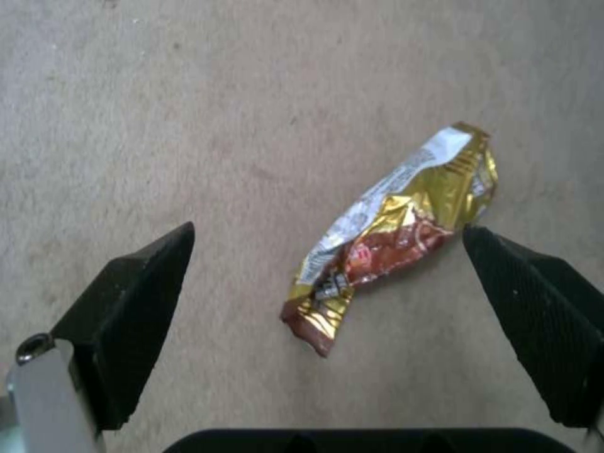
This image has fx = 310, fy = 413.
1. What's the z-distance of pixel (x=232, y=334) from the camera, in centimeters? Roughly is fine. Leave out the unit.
23
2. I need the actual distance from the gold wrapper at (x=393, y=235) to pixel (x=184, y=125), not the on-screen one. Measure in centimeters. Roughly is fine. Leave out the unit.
22
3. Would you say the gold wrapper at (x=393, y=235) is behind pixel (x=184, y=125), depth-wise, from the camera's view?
No.
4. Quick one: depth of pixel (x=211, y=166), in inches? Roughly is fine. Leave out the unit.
11
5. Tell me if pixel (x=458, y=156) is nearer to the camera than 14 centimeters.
No.
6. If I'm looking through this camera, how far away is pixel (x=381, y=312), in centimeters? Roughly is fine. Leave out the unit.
25
